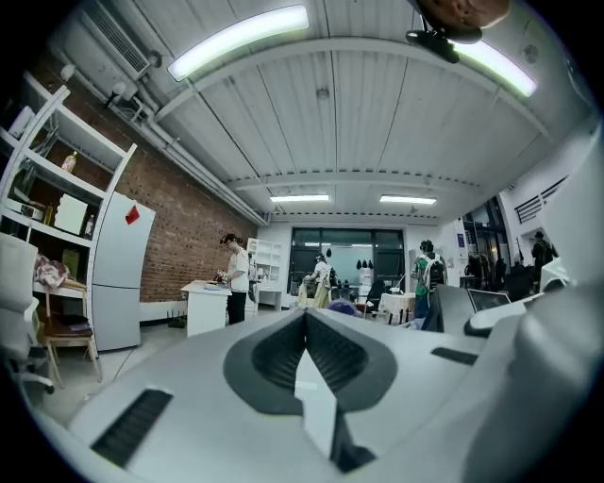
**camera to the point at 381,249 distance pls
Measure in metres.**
3.99 metres

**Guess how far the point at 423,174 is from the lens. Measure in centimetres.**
202 centimetres

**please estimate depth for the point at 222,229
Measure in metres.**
2.92 metres

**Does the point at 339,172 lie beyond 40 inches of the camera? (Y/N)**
Y

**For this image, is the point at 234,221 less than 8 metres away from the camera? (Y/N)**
Y

